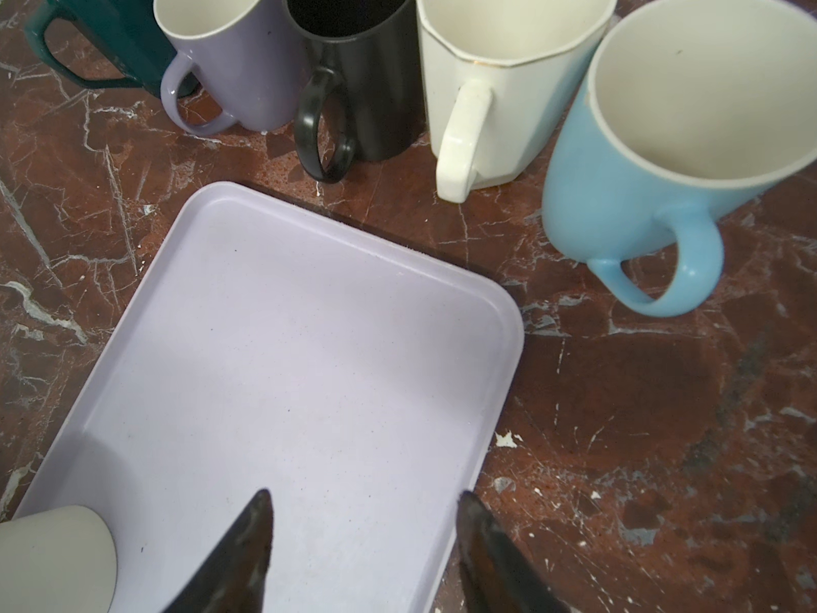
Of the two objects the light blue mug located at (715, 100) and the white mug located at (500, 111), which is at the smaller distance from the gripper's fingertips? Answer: the white mug
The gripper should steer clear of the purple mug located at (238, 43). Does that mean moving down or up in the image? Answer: down
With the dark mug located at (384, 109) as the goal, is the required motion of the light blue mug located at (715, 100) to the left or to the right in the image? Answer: left
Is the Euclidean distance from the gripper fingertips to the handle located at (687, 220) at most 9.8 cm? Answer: nope
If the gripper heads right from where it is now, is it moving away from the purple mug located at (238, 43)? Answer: yep
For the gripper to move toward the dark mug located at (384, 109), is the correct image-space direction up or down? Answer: up
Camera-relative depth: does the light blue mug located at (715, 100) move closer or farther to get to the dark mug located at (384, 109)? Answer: farther
